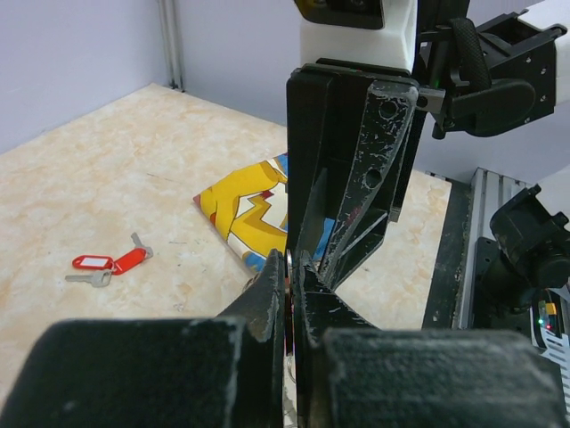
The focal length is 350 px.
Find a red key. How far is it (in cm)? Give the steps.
Pixel: (135, 256)
Edges: (113, 270), (145, 250)
Size in the image = sqrt((145 - 113)^2 + (270 - 250)^2) = 38 px
Physical size ≈ 4.5 cm
Distance from the camera = focal length * physical size / size in the image = 350 * 4.5 / 38 = 41.4 cm
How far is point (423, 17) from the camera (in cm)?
21.0
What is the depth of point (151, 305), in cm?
40.2
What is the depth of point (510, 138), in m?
0.63
